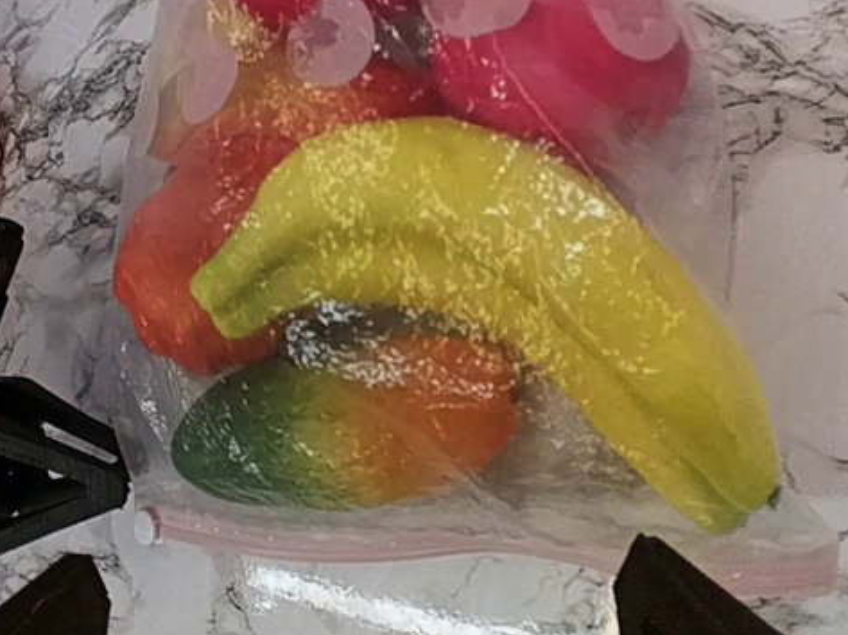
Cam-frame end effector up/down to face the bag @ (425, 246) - up
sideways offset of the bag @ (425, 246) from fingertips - right: 15 mm
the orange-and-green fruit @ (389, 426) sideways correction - right: 8 mm
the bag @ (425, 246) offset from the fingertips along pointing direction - 69 mm
